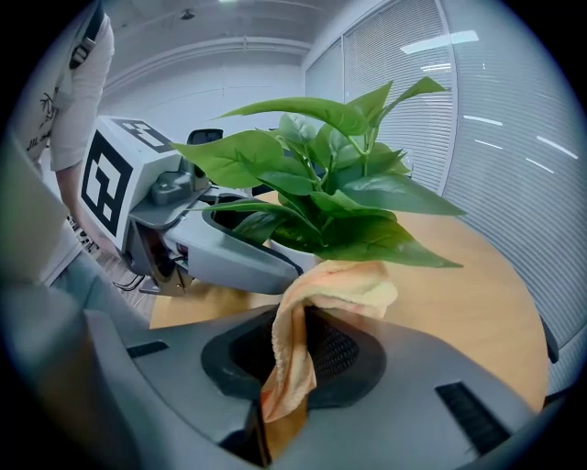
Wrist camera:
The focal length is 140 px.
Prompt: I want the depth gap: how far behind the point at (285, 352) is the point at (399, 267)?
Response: That's about 12.0 cm.

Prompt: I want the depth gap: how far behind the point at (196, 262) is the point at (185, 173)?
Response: That's about 2.2 cm.

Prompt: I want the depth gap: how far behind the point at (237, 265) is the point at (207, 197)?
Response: That's about 4.1 cm.

